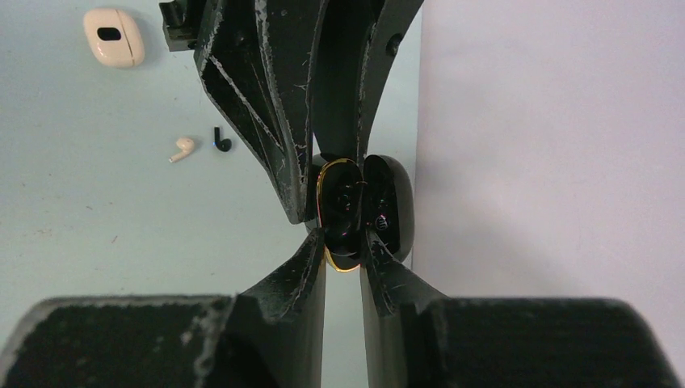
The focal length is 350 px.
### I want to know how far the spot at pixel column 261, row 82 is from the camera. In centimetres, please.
The spot at pixel column 261, row 82 appears at a camera distance of 14.3 cm.

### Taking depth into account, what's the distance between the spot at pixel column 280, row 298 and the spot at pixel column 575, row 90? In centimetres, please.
Measured point to point, the spot at pixel column 280, row 298 and the spot at pixel column 575, row 90 are 54.0 cm apart.

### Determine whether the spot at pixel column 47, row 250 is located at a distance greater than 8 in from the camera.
Yes

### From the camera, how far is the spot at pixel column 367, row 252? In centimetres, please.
The camera is separated from the spot at pixel column 367, row 252 by 11.3 cm.

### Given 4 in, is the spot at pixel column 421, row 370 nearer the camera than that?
Yes

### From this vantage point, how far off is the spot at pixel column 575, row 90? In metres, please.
Looking through the camera, the spot at pixel column 575, row 90 is about 0.471 m away.

